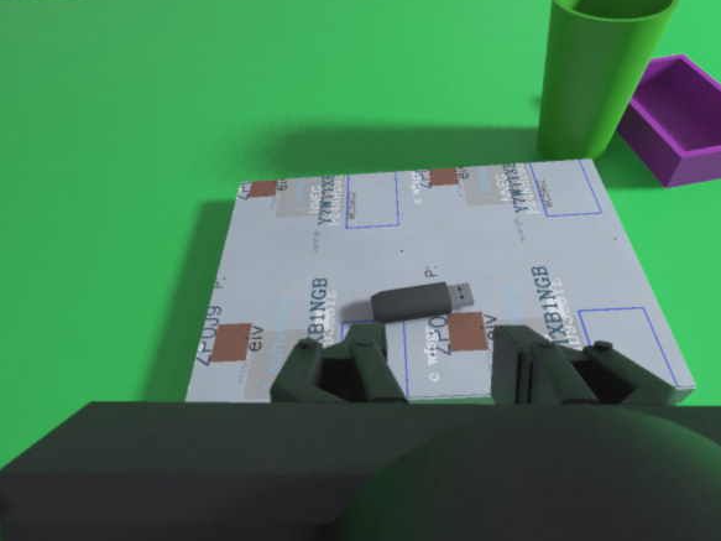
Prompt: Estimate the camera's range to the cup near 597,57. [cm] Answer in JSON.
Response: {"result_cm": 26}

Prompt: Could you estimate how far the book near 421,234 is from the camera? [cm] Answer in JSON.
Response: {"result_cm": 28}

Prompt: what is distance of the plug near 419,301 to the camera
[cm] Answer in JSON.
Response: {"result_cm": 24}

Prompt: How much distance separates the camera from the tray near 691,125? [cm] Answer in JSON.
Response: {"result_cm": 34}

